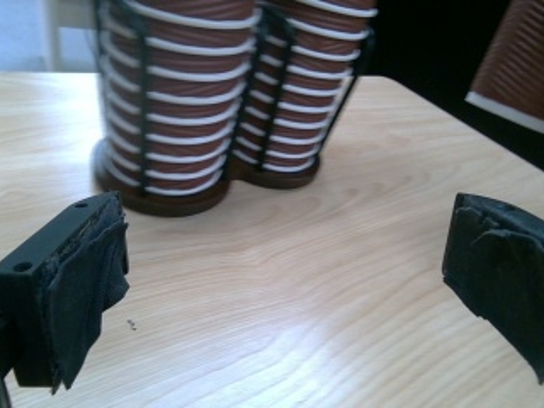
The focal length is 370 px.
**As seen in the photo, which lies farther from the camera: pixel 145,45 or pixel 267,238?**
pixel 267,238

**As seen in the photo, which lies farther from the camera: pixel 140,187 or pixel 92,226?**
pixel 140,187

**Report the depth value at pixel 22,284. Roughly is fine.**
6 cm

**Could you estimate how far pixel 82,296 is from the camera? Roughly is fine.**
7 cm

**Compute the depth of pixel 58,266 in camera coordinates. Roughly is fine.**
7 cm

